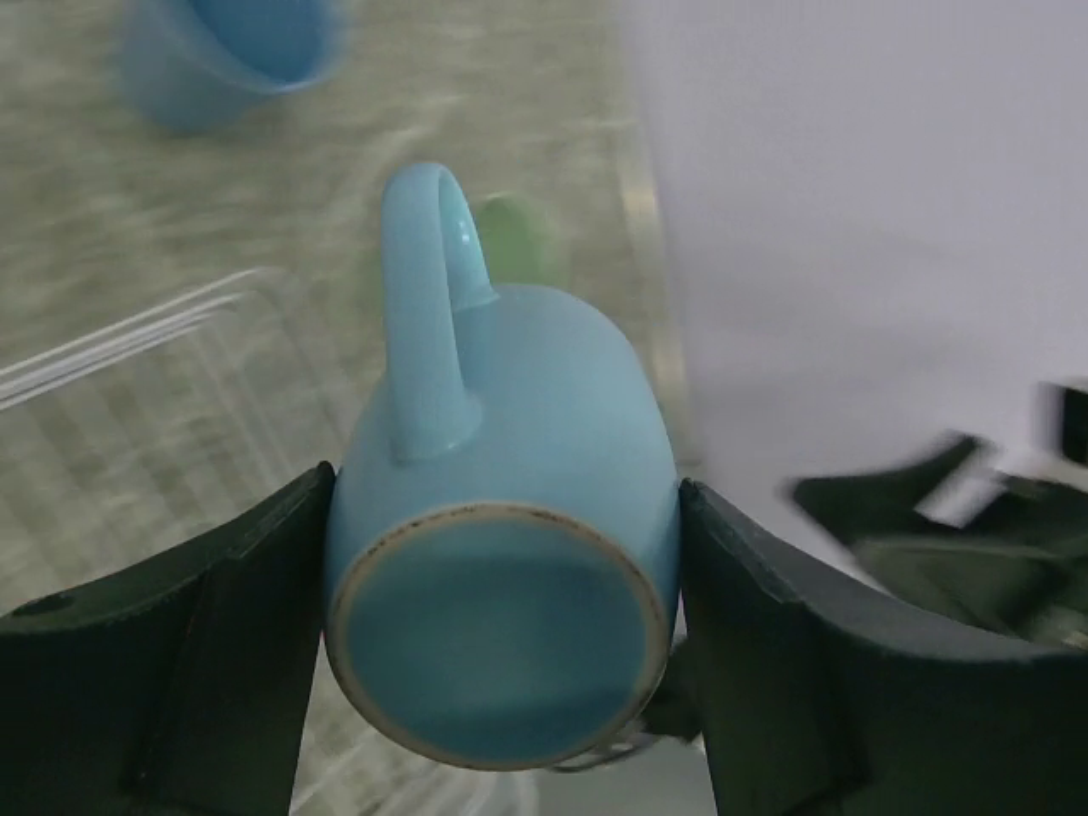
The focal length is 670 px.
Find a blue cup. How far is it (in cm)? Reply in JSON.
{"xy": [201, 60], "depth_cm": 29.5}
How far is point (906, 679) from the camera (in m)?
0.055
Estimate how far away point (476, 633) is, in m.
0.108
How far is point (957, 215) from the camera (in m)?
0.600
